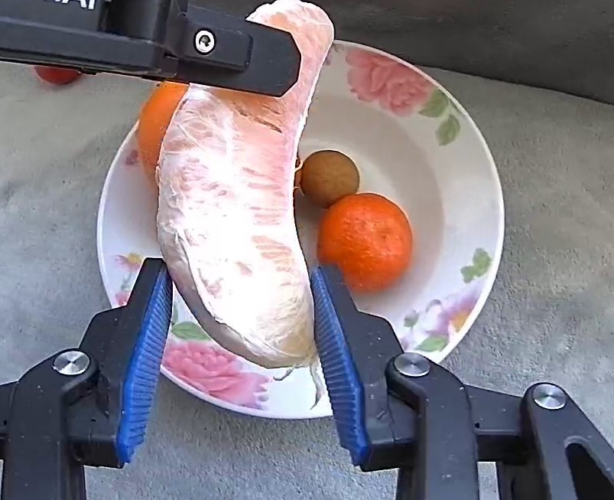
Find the distance between pixel (123, 178) and the camera. Tell me briefly.
=> About 0.210 m from the camera.
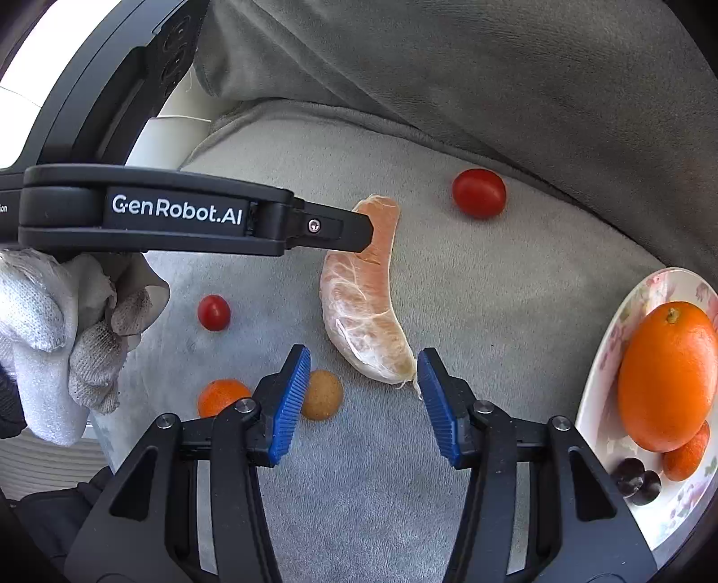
Find the distance between pixel (483, 78) and the camera. Tell me briefly.
=> About 0.108 m from the camera.
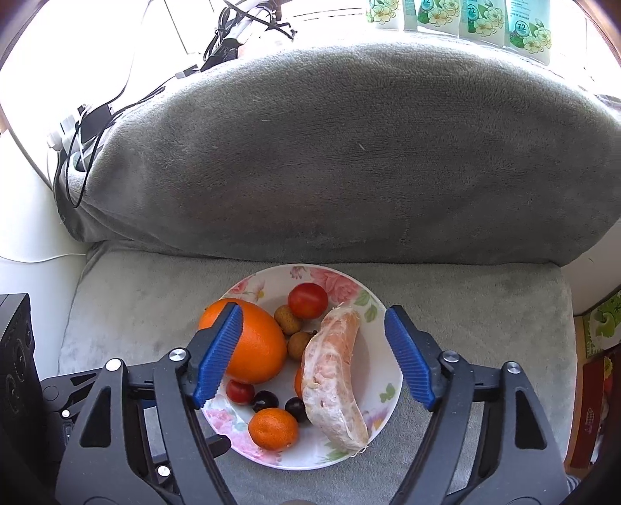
Find the distance between pixel (429, 254) and the camera. Tell me briefly.
=> About 0.204 m from the camera.
